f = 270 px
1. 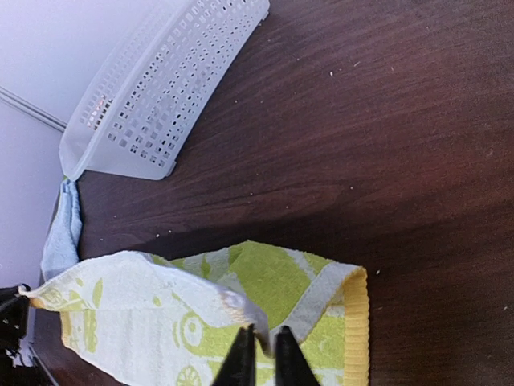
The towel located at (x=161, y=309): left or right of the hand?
Left.
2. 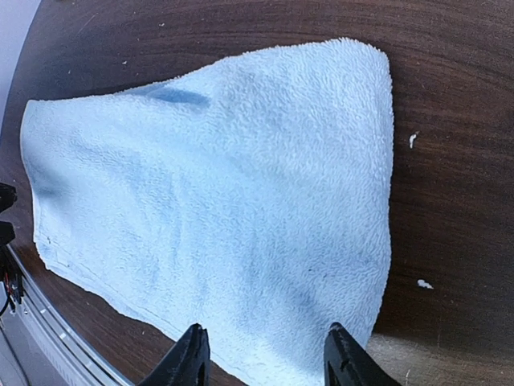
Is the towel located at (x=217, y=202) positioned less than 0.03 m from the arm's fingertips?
No.
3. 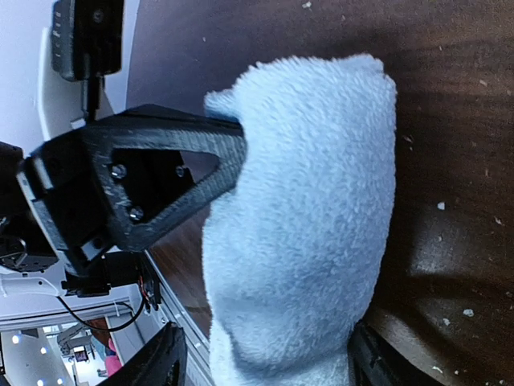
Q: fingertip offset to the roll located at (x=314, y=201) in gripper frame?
Right by 0.013 m, up by 0.054 m and forward by 0.006 m.
